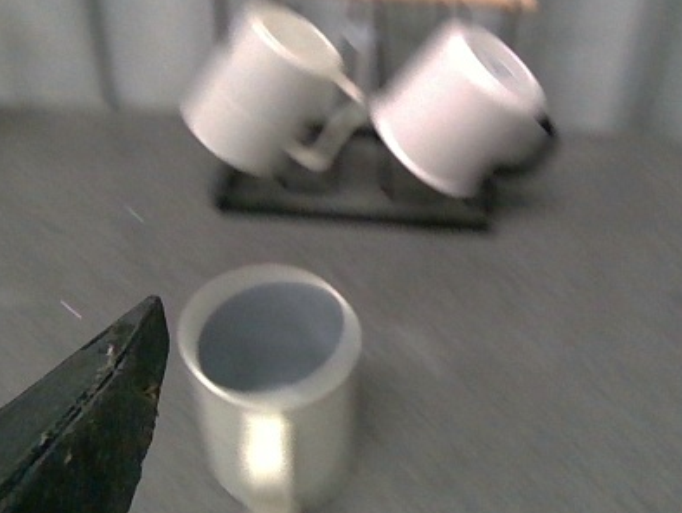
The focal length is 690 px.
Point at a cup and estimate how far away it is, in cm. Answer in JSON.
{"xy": [267, 333], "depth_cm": 38.1}
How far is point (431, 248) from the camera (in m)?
0.53
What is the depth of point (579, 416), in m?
0.41
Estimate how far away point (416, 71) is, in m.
0.48
